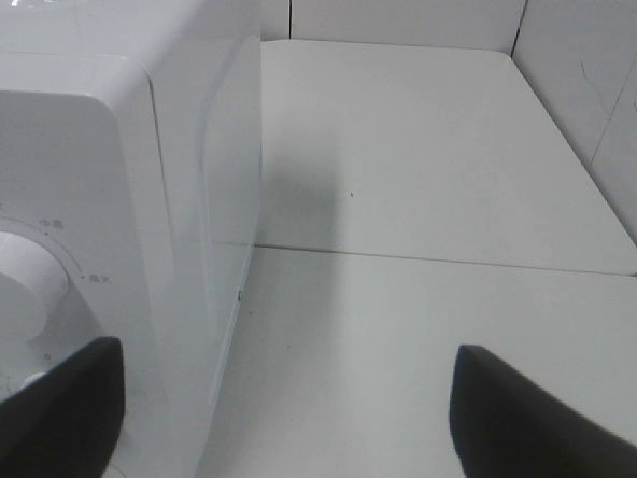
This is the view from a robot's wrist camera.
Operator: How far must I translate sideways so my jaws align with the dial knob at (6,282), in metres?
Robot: 0.092 meters left
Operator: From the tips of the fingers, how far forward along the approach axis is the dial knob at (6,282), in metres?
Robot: 0.060 meters
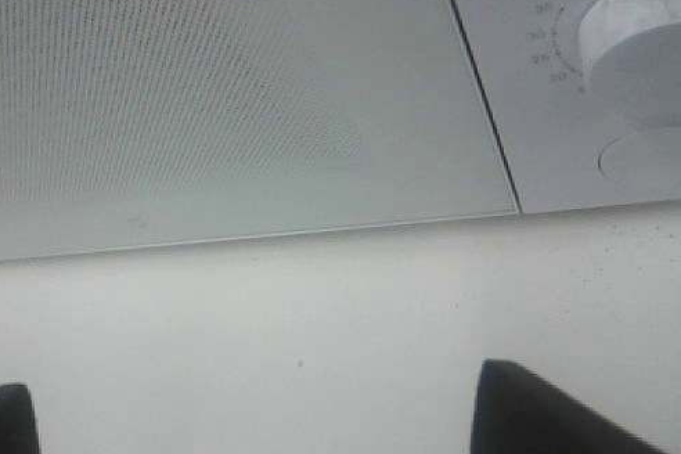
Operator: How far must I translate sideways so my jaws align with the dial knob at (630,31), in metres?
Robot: 0.101 meters right
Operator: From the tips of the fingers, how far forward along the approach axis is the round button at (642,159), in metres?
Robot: 0.112 meters
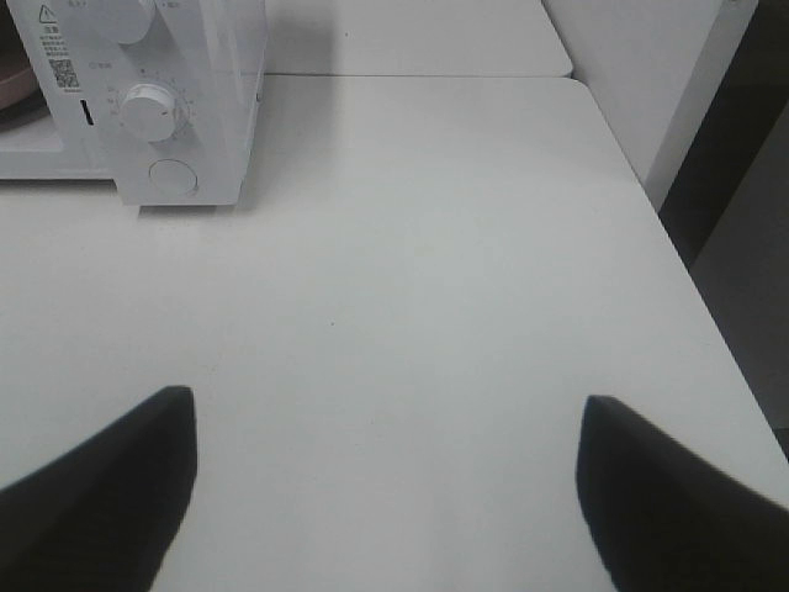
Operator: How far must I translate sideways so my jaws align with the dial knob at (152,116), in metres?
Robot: 0.162 meters left
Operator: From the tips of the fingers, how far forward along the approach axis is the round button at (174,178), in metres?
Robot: 0.385 meters
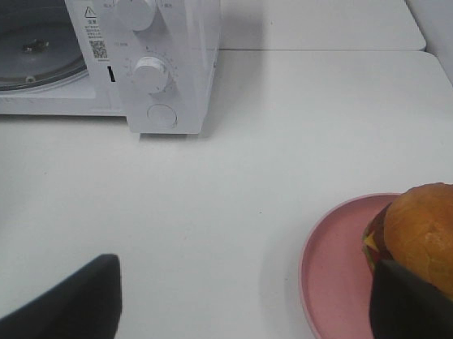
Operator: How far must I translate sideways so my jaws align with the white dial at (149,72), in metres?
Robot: 0.102 meters left
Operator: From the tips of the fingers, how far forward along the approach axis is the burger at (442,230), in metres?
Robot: 0.159 meters
